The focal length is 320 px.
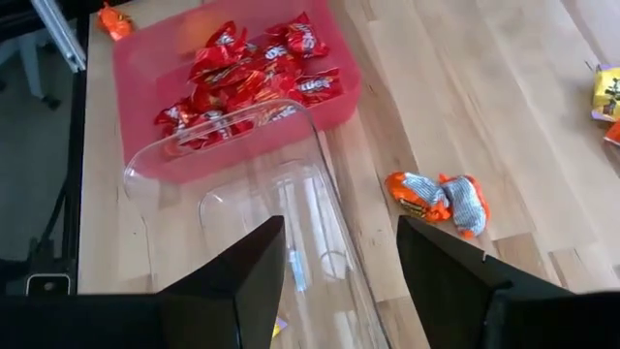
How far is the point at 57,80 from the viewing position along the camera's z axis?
1.60 metres

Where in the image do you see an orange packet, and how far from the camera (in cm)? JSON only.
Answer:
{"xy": [438, 198], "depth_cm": 30.5}

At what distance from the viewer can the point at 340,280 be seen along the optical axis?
0.31 m

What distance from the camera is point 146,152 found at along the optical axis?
27.8 centimetres

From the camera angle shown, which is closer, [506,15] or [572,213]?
[572,213]

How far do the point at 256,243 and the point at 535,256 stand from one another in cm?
31.2

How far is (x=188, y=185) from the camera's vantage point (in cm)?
37.2

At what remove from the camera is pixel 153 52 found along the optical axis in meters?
0.40

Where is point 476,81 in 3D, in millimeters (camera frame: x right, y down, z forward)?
(183, -105, 356)

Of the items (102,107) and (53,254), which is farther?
(102,107)

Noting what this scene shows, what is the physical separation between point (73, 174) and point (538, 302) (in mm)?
498

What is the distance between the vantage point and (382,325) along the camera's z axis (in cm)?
29.5

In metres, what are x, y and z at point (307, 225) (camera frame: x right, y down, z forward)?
(-0.009, 0.054, 0.335)

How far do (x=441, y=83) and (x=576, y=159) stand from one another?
0.512ft

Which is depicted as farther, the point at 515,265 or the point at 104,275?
the point at 104,275

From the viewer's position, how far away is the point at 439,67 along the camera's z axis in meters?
0.37

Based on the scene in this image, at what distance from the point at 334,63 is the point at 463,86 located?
152mm

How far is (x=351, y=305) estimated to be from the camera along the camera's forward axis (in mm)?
304
